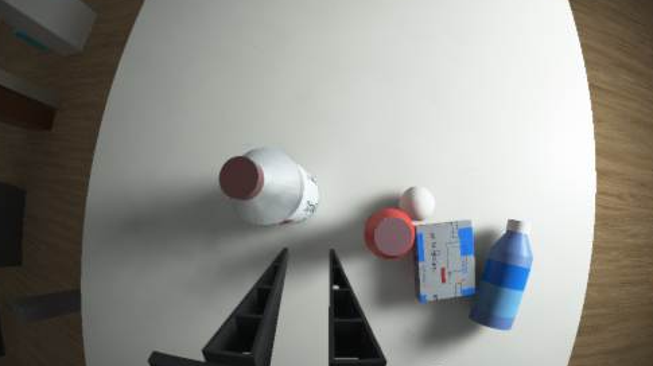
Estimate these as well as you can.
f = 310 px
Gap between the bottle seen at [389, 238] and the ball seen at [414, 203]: 0.5 cm
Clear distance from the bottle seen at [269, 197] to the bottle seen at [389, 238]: 6.0 cm
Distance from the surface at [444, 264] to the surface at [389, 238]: 12.1 cm
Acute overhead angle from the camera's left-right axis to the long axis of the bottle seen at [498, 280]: 73 deg
